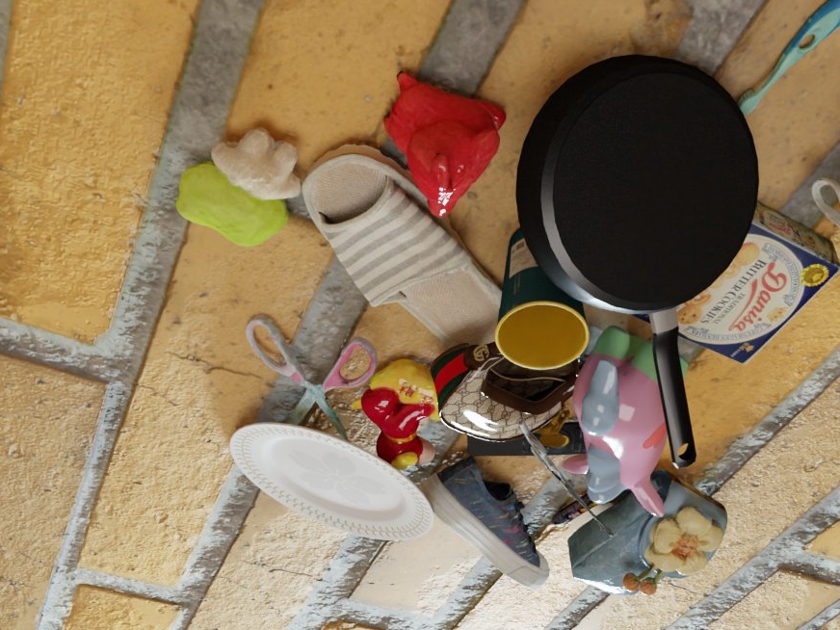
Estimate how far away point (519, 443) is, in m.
0.976
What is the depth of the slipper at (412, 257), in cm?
80.5
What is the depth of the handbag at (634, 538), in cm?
104.9
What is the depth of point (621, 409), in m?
0.805
